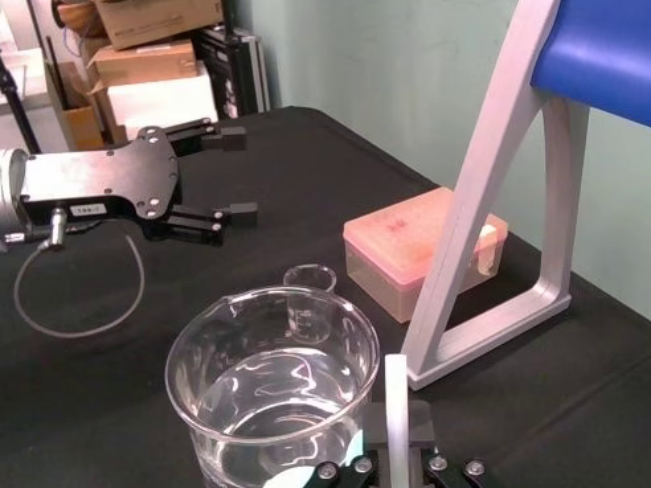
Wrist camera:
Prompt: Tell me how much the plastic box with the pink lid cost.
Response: I can't tell what the box cost from a photo.

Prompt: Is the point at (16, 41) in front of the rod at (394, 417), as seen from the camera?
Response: no

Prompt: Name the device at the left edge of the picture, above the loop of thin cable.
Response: A robotic gripper

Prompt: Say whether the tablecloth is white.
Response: No, the tablecloth is black.

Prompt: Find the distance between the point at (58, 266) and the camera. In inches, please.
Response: 19.8

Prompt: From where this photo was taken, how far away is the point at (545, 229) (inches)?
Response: 14.8

